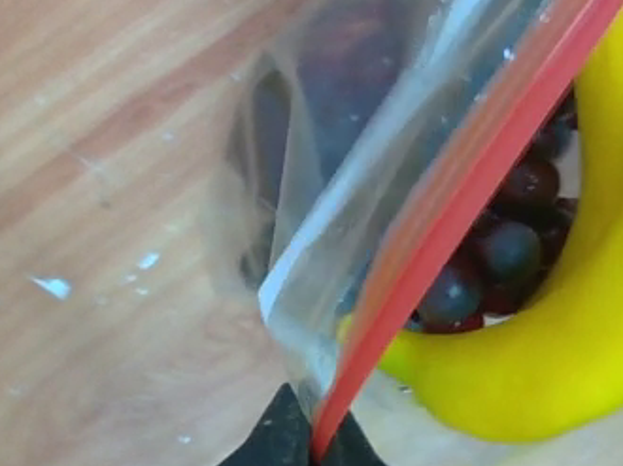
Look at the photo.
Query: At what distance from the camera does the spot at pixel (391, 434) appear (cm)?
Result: Depth: 32 cm.
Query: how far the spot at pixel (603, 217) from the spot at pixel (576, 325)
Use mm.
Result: Estimated: 29 mm.
